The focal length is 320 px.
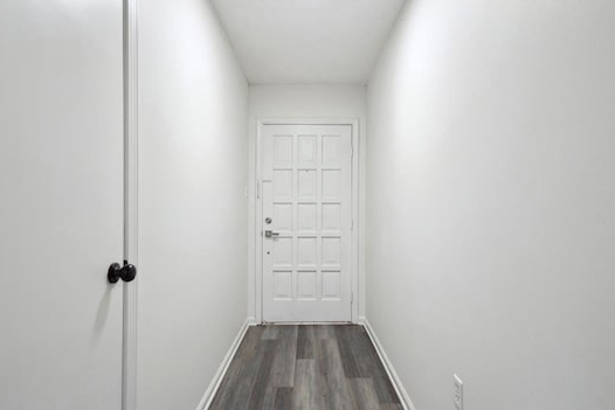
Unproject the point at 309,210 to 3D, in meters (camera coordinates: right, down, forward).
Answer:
(0.02, 0.06, 3.23)

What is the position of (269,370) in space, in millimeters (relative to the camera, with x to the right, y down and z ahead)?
(-272, 1188, 2224)

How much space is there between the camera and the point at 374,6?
80.0 inches

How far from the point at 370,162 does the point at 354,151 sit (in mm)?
290

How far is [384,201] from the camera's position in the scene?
2460 mm

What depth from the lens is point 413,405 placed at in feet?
5.59

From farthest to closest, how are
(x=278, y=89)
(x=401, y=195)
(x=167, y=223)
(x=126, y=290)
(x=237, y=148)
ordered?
(x=278, y=89) → (x=237, y=148) → (x=401, y=195) → (x=167, y=223) → (x=126, y=290)

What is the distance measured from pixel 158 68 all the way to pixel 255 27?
124cm

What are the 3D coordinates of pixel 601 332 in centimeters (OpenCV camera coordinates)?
(58, 25, 63)

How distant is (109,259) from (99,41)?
63 cm

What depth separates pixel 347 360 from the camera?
2.39 metres

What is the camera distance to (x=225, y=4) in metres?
2.00

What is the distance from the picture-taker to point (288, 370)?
2.22 meters

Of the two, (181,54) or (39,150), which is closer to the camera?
(39,150)

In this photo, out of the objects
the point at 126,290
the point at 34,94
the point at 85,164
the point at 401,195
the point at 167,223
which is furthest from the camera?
the point at 401,195

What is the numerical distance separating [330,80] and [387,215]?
155 centimetres

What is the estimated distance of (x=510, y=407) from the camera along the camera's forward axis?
35.7 inches

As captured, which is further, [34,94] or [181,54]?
[181,54]

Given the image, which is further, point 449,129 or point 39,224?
point 449,129

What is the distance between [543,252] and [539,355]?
0.86 feet

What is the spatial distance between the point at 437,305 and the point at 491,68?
97 centimetres

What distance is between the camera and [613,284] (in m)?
0.61

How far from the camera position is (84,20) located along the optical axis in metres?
0.83
